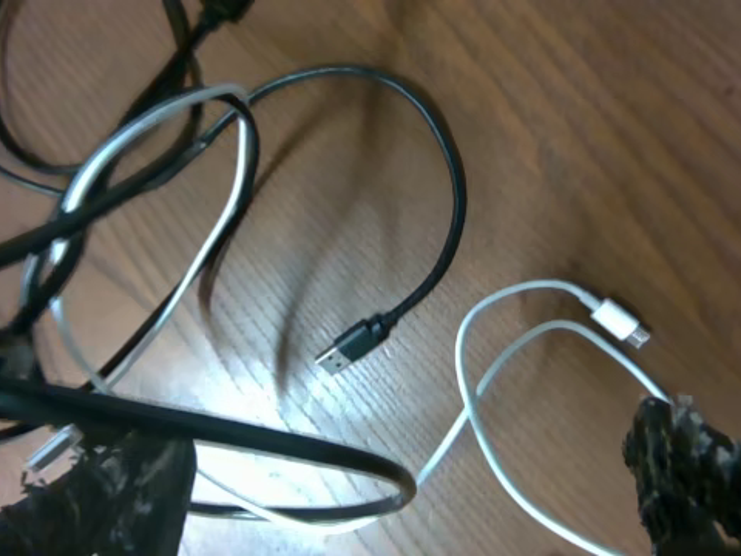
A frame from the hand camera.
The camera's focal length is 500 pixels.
Is the black USB plug seen at <360, 340> sitting left or right of the fingertips? Tell me briefly.
The black USB plug seen at <360, 340>? left.
Along the approach axis only, how far from the fingertips to the black USB plug seen at <360, 340>? Tell me briefly.
12.6 cm.
